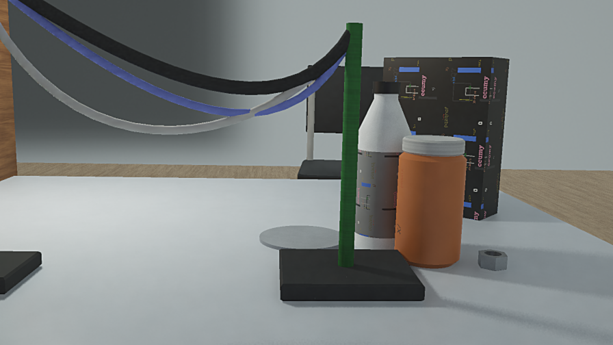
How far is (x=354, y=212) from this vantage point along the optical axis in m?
0.516

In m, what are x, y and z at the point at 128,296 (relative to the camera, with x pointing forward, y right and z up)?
(0.480, -0.148, -0.104)

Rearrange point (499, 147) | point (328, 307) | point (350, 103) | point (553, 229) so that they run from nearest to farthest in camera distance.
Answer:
point (328, 307) < point (350, 103) < point (553, 229) < point (499, 147)

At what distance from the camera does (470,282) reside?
0.535m

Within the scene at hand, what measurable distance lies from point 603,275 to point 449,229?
158 millimetres

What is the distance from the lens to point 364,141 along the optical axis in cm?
61.6

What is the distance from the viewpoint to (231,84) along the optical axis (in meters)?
0.491

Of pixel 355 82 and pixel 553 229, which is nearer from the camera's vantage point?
pixel 355 82

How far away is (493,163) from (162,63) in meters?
0.489

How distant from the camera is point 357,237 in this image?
0.638 meters

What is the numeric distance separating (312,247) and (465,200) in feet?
0.886

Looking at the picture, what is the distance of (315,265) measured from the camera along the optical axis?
0.524 m

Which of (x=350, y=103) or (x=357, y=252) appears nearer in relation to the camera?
(x=350, y=103)

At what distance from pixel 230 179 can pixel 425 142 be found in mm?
550

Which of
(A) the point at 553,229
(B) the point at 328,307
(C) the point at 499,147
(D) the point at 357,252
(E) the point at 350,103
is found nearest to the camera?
(B) the point at 328,307

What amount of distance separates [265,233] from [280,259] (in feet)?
0.425

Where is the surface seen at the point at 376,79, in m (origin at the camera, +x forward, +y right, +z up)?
(2.347, 0.286, 0.378)

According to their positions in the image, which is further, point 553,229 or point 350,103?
point 553,229

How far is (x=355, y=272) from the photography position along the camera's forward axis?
51.0cm

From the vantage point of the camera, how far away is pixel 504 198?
0.927 meters

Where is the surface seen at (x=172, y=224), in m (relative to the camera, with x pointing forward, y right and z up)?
(0.718, -0.167, -0.064)

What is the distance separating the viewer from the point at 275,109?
1.637 ft

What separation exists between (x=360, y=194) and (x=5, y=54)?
0.712m
